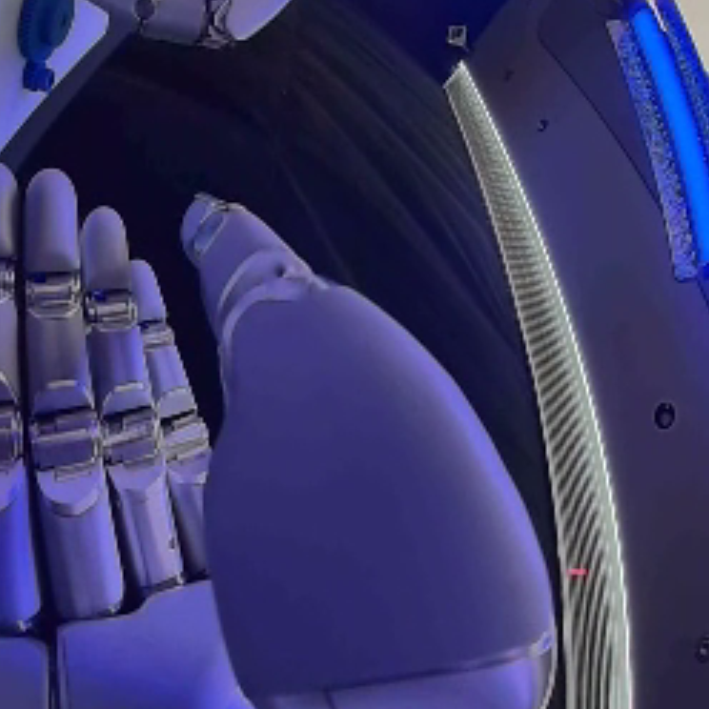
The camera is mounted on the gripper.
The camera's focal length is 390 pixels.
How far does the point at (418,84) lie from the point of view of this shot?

254 cm

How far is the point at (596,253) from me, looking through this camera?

173 cm

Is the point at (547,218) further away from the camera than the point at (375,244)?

Yes

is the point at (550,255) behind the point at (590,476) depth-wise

Yes

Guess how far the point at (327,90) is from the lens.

134 cm

